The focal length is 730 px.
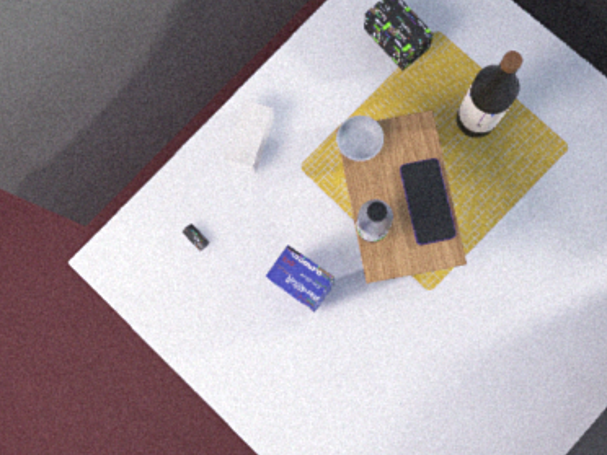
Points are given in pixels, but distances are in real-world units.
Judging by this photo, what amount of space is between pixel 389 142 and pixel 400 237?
0.164 metres

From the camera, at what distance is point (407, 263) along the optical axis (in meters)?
1.222

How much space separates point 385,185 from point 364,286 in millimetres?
216

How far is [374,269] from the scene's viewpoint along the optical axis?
4.013ft

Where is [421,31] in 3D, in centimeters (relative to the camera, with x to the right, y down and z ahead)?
(21.9, -36.2, 134.7)

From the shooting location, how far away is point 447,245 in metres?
1.223

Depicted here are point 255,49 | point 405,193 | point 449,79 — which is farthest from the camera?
point 255,49

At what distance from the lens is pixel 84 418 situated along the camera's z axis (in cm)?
196.4

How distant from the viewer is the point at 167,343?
136.1 cm

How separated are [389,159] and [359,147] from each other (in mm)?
54

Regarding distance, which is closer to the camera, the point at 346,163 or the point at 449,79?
the point at 346,163

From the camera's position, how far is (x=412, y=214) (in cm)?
122.6

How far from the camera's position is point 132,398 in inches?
77.37

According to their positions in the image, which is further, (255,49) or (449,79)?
(255,49)

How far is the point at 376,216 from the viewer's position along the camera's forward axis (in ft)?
3.557

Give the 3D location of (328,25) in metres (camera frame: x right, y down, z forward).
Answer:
(0.050, -0.400, 1.440)

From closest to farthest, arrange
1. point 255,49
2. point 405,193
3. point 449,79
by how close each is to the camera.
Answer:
1. point 405,193
2. point 449,79
3. point 255,49

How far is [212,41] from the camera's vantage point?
1.806 meters

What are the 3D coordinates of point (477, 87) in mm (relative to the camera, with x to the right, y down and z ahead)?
(287, -232, 1204)

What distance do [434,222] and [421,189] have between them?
5.9 centimetres

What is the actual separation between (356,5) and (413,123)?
0.330 m

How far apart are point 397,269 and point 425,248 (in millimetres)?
59
